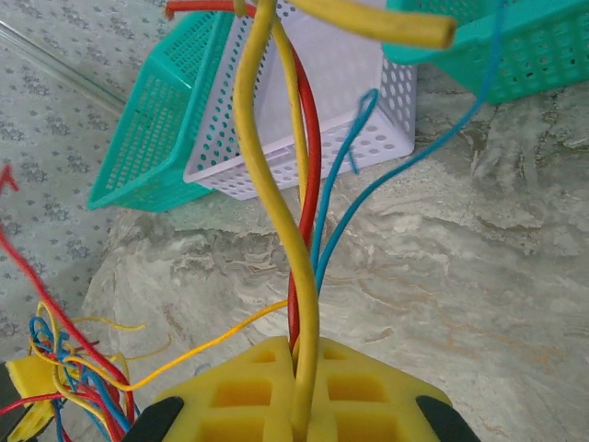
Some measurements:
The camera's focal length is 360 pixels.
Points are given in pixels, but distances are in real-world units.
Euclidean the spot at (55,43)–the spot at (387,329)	0.853 metres
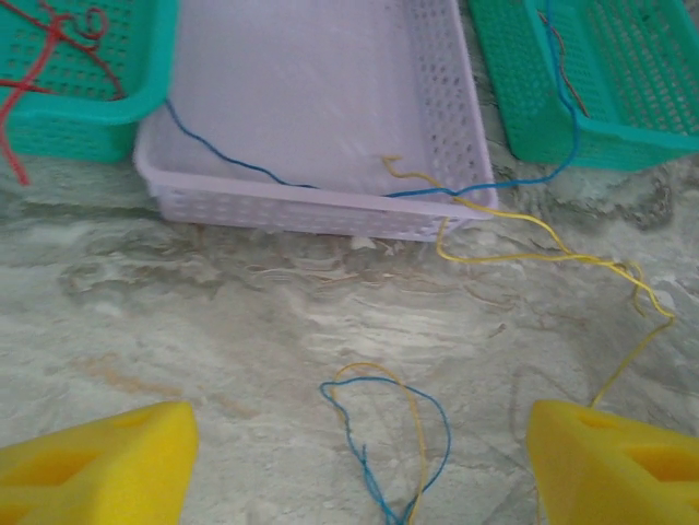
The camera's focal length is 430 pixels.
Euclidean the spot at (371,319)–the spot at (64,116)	0.244 metres
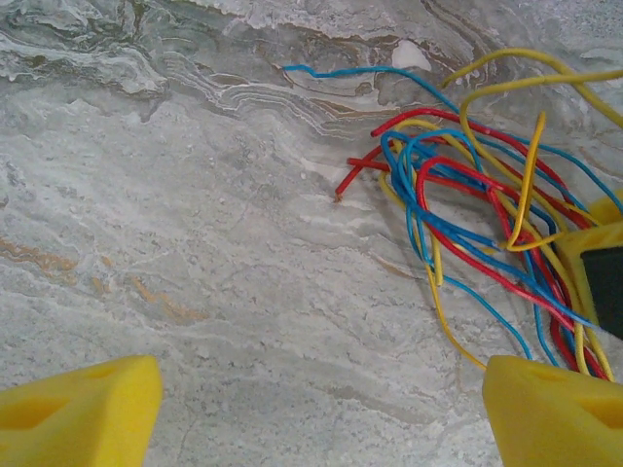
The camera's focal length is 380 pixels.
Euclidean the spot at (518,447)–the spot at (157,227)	0.141 metres
